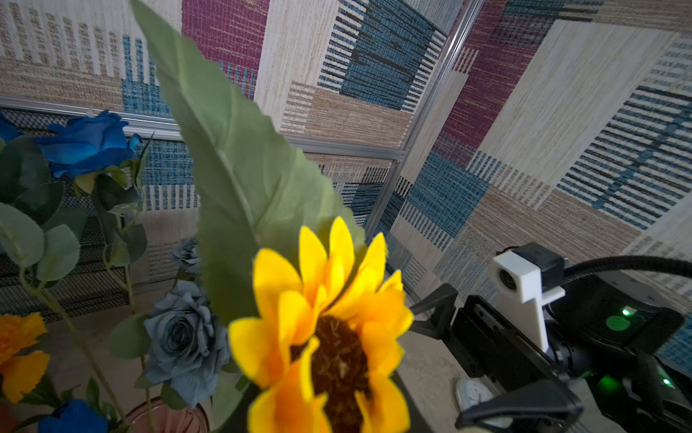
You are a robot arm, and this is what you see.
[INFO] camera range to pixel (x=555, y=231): 22.9 inches
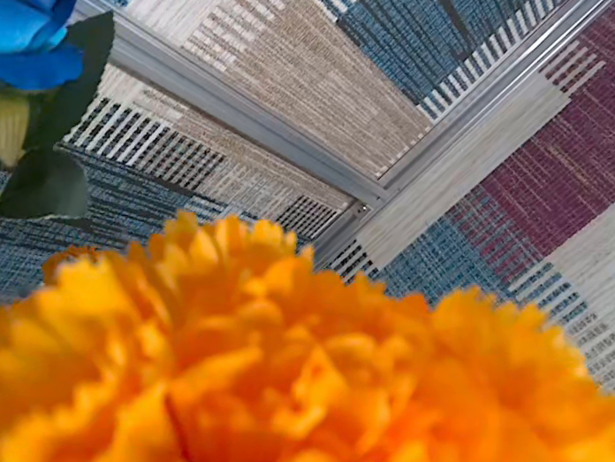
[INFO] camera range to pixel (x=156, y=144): 24.7 inches
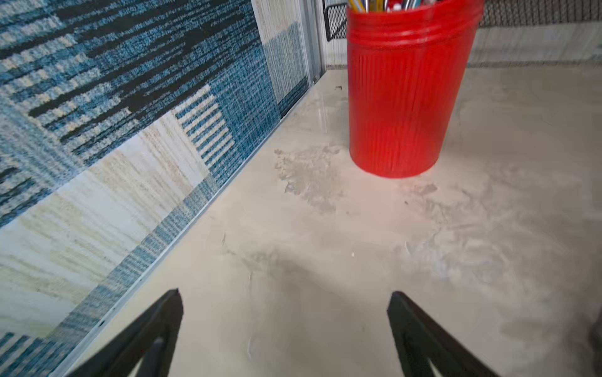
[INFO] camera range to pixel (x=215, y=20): 11.9 inches
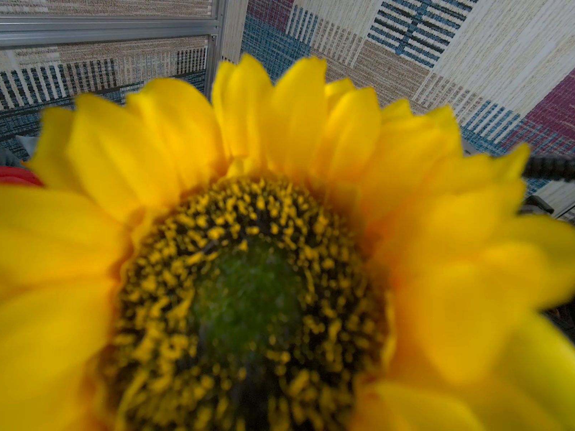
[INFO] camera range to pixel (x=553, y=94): 19.0 inches
